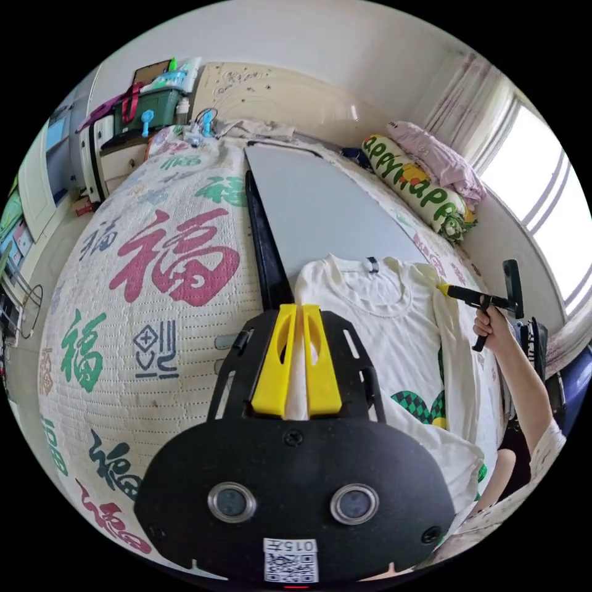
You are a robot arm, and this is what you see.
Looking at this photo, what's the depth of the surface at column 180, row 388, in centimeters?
It's about 19 centimeters away.
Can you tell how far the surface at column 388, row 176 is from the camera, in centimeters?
It's roughly 125 centimeters from the lens.
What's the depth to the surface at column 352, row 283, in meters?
It's about 0.37 meters away.
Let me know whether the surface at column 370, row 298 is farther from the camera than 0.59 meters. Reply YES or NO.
NO.
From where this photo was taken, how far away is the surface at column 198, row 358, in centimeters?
22 centimeters from the camera.
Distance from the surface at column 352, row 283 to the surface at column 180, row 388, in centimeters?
About 37 centimeters, straight-line.
